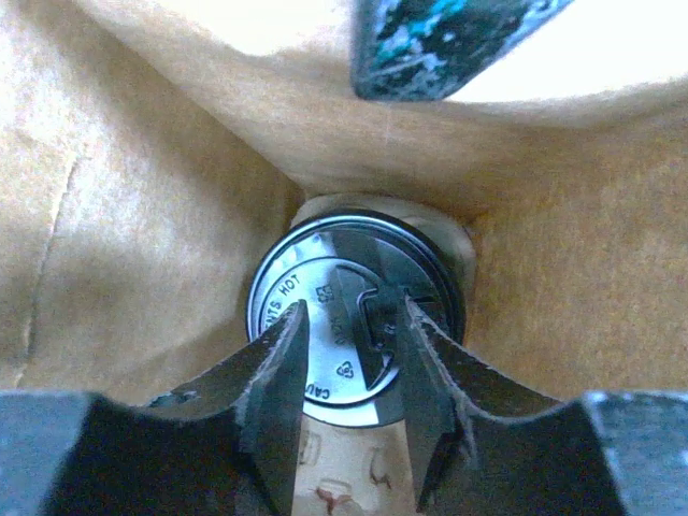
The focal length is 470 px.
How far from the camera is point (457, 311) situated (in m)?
0.171

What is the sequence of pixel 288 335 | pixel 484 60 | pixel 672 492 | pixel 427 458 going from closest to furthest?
pixel 672 492 → pixel 484 60 → pixel 427 458 → pixel 288 335

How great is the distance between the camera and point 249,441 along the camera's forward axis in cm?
6.4

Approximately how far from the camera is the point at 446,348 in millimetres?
100

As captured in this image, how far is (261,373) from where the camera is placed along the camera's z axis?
3.45 inches

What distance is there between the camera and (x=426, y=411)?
0.085 meters

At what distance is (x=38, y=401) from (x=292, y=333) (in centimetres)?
8.0

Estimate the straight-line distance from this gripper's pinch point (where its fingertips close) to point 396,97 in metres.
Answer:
0.099

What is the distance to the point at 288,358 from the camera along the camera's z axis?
101 mm

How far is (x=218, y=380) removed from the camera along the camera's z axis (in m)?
0.085

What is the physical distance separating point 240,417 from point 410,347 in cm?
5.1

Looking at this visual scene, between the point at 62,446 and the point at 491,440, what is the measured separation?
0.036 m

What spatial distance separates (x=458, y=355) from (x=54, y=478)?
0.079 meters

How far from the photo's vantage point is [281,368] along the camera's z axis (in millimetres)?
93

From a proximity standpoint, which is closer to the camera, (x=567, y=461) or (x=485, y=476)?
(x=567, y=461)

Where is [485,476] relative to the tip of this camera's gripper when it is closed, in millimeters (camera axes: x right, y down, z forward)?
(14, 9, -94)

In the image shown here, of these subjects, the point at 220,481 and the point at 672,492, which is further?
the point at 220,481

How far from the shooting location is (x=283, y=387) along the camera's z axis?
9.4 cm

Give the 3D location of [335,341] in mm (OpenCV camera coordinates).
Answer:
(-3, 32, 179)

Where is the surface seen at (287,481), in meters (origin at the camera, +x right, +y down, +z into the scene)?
(-0.012, 0.048, 0.100)

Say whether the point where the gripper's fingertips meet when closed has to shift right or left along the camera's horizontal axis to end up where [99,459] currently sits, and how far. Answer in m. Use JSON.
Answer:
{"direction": "left", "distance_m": 0.021}

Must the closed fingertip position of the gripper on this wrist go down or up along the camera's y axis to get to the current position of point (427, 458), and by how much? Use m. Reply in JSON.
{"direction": "down", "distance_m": 0.018}

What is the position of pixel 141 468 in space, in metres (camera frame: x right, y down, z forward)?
(-0.018, 0.018, 0.041)

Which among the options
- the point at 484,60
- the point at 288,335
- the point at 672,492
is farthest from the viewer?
the point at 288,335

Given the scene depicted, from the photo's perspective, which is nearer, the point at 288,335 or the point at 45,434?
the point at 45,434

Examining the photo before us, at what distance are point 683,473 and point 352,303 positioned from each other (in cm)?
14.6
